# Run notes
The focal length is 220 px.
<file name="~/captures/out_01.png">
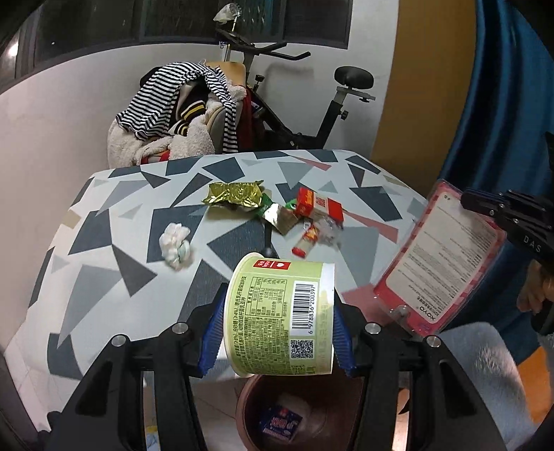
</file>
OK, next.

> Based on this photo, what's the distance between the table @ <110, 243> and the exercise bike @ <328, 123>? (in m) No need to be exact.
1.08 m
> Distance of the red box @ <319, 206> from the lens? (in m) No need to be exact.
0.38 m
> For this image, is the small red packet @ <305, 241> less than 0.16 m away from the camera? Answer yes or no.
no
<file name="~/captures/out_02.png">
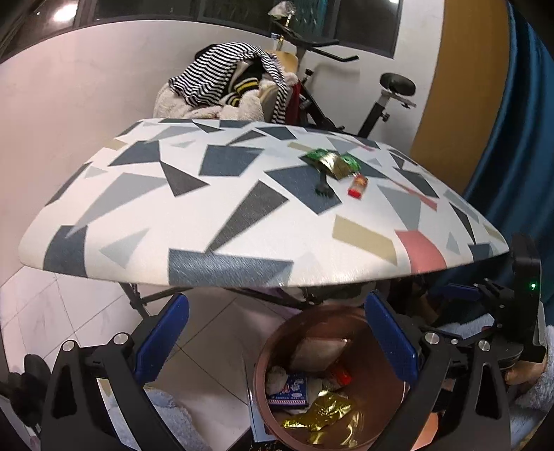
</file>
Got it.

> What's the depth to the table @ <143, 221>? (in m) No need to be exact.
0.21 m
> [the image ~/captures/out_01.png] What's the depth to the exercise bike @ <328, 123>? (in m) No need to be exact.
1.03 m
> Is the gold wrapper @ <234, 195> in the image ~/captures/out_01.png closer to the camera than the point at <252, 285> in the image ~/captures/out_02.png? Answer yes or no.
no
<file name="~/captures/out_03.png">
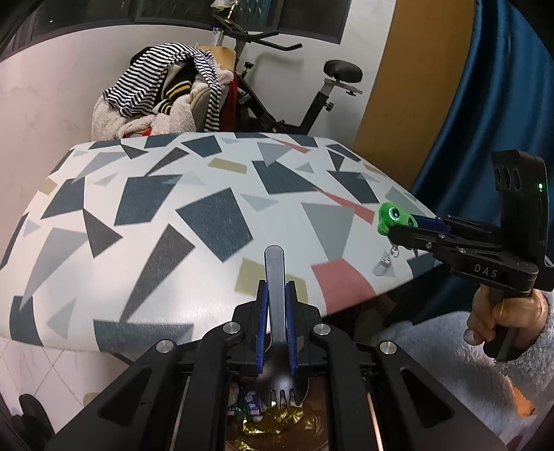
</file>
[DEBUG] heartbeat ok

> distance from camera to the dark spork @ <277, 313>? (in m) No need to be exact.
0.11 m
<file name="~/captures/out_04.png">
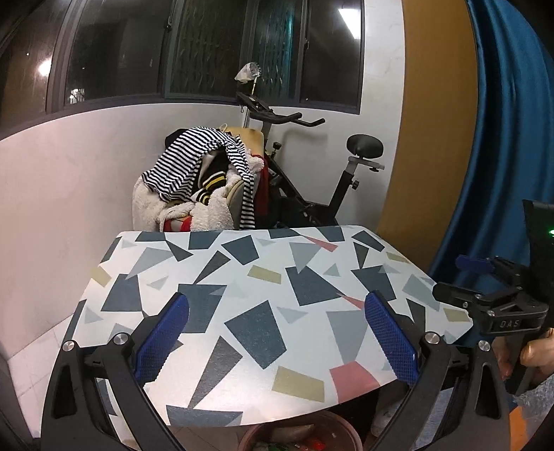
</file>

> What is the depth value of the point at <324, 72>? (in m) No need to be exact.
1.26 m
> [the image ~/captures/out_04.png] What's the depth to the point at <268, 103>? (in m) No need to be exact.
1.67 m
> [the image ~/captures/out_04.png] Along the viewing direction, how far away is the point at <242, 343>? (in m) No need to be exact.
0.35 m
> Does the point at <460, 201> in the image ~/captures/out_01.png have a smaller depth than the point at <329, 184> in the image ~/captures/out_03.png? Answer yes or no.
yes
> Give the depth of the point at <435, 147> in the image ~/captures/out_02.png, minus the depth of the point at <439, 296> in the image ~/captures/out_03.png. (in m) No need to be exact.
0.17 m
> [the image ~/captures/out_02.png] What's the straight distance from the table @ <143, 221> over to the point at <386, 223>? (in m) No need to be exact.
0.31 m
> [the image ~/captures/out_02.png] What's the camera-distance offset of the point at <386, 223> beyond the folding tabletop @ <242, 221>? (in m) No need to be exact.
0.04 m
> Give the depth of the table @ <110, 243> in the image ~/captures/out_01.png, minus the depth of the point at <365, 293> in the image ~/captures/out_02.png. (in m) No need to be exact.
-0.22 m
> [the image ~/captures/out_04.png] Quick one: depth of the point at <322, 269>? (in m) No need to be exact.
0.57 m
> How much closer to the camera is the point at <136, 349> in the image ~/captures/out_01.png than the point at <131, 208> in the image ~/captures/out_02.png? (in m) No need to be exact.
0.16 m
